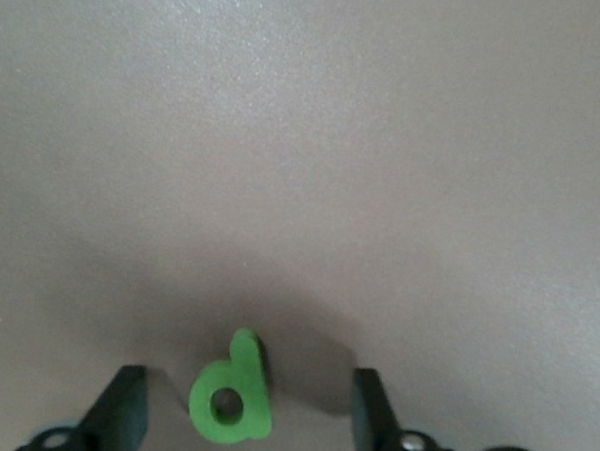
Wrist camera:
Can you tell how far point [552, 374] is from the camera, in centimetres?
16.1
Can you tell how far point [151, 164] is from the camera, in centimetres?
15.6
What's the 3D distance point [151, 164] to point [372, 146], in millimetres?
69
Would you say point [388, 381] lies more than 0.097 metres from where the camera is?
yes
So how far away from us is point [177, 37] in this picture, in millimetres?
153
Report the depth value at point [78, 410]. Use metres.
0.162
